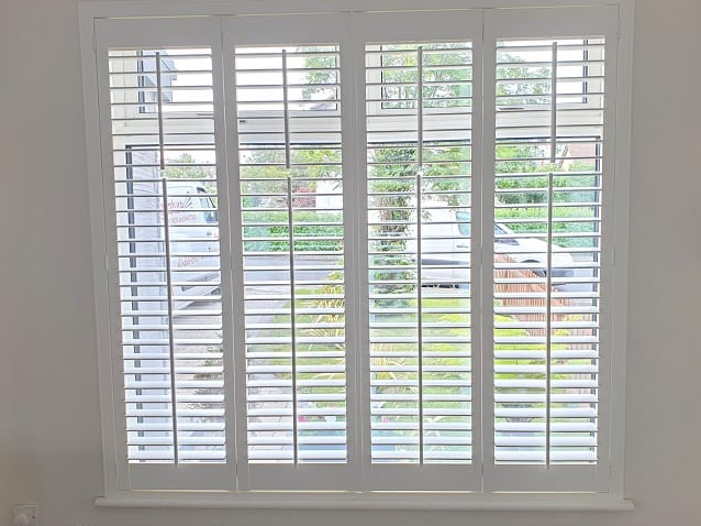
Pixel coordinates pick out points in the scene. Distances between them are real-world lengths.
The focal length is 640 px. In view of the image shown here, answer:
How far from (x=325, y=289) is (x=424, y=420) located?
1.79 feet

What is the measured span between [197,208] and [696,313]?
1661 millimetres

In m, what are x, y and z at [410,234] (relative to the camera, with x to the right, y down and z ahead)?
(0.19, -0.09, 2.08)

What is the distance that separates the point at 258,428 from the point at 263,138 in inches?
38.0

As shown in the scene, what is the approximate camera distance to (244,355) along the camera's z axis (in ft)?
7.02

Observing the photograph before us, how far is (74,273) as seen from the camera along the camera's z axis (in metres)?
2.18

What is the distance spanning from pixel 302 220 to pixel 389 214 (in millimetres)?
285

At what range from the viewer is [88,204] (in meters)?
2.16

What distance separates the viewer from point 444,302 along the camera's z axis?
2083mm

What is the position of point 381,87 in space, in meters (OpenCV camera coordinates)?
(0.10, -0.56, 2.06)

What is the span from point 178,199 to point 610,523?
179 centimetres

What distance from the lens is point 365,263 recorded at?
6.87 ft

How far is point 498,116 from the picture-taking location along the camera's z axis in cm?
203

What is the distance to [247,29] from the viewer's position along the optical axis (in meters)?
2.07

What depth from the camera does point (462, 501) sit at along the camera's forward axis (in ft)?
6.97

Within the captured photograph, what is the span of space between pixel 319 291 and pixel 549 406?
85cm

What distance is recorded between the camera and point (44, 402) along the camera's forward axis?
2.22 meters

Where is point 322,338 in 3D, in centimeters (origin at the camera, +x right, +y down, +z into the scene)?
(-9, 25, 212)
